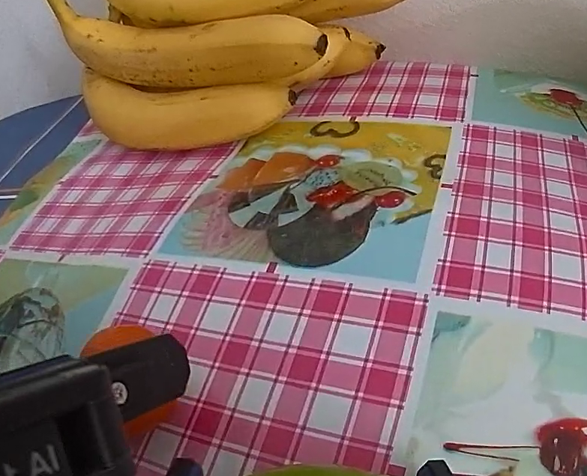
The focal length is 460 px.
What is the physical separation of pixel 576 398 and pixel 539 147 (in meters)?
0.14

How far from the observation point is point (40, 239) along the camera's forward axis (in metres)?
0.25

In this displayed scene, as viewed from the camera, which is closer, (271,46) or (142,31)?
(271,46)

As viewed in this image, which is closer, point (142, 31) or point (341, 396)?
point (341, 396)

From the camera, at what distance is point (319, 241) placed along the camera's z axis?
0.19 meters

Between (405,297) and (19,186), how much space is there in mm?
313

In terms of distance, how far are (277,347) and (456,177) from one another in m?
0.11

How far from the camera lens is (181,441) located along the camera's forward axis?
139mm

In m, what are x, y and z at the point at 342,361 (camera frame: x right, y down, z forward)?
(0.016, 0.040, 0.147)

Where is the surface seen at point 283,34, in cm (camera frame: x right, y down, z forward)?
(-0.5, -10.4, 21.7)

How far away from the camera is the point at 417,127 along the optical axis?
0.24 metres

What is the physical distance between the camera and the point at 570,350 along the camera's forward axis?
0.13 meters

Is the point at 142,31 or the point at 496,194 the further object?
the point at 142,31

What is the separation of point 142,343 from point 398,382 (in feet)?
0.26

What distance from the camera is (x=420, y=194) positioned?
19.6 cm

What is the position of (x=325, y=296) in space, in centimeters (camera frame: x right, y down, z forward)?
(1.2, 2.1, 16.7)

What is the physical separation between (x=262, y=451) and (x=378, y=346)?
51mm

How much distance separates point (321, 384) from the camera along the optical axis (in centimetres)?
14.2

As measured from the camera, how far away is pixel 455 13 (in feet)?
0.89

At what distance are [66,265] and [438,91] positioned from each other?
0.767ft

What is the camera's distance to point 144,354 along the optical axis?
0.12 meters

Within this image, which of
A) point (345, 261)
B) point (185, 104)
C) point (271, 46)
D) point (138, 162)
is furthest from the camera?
point (138, 162)

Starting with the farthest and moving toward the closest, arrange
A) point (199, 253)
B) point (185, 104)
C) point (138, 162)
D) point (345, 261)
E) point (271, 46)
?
point (138, 162) → point (185, 104) → point (271, 46) → point (199, 253) → point (345, 261)
